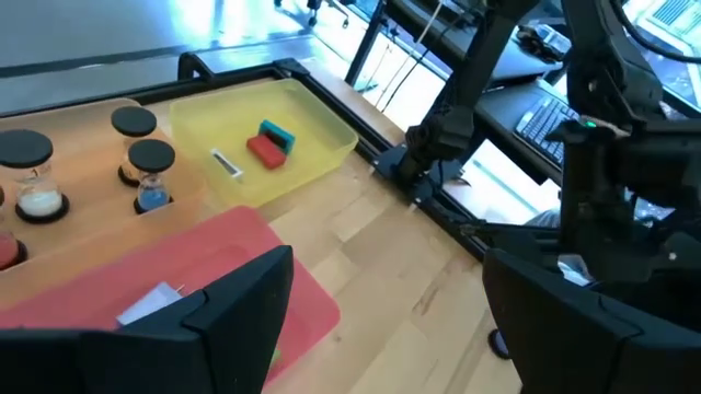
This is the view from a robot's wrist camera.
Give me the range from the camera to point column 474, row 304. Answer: 577 millimeters
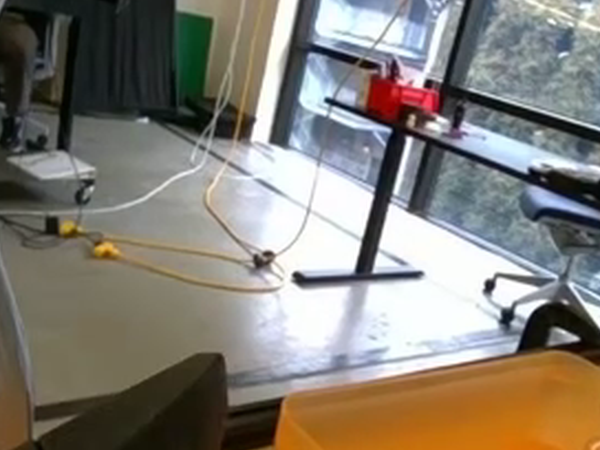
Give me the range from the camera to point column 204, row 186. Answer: 3935 millimeters
